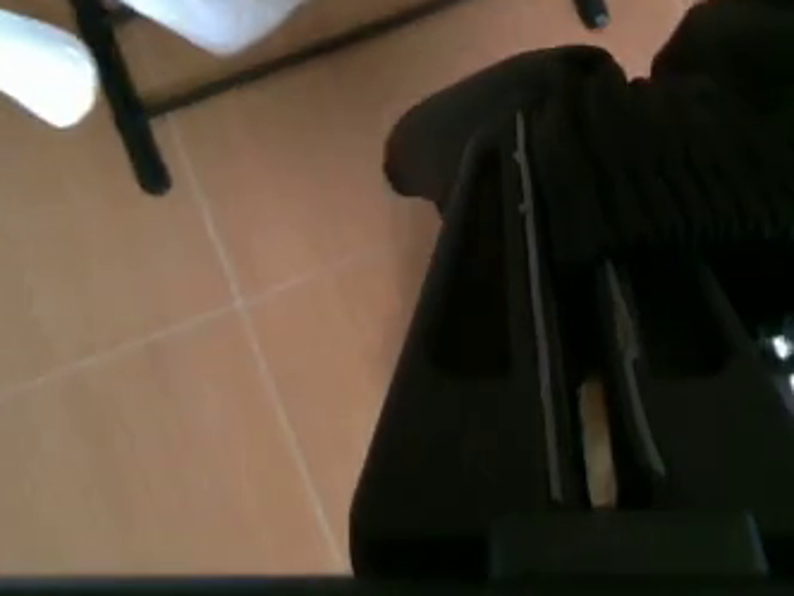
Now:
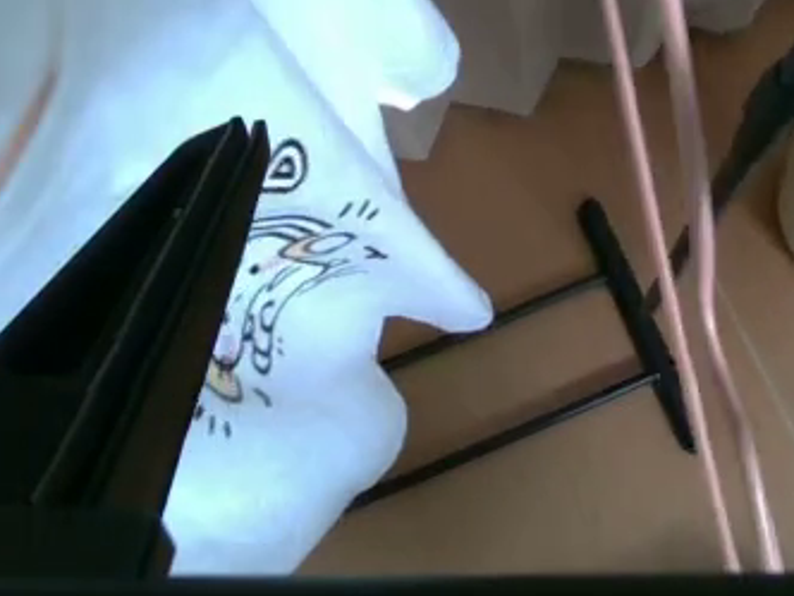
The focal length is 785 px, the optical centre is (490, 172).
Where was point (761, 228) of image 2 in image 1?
out of view
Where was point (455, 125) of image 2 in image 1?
out of view
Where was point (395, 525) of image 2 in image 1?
[321, 82]
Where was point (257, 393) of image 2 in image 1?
out of view
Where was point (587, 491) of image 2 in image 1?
[495, 58]
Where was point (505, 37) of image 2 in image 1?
out of view
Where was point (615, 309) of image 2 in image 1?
out of view
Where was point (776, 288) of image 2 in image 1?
out of view
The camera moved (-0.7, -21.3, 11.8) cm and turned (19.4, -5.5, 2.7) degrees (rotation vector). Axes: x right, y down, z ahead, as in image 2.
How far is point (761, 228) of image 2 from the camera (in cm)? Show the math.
In image 1: out of view, so can't triangulate
Estimated depth ≈ 121.7 cm
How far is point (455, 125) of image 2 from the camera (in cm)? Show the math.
In image 1: out of view, so can't triangulate
Estimated depth ≈ 131.8 cm
